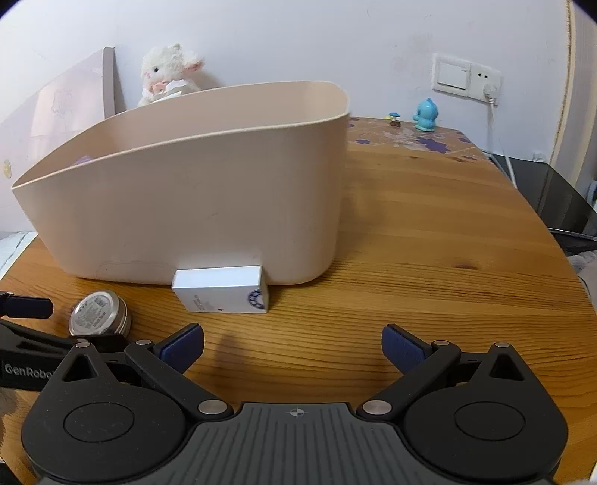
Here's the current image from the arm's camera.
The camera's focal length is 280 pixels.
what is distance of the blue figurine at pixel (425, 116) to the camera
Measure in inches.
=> 18.3 in
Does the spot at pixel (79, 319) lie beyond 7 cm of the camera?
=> Yes
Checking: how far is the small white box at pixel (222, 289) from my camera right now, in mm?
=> 168 mm
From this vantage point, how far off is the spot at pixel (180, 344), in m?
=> 0.103 m
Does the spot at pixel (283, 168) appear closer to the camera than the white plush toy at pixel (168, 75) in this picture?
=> Yes
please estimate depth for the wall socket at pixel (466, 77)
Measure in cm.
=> 42.6 cm
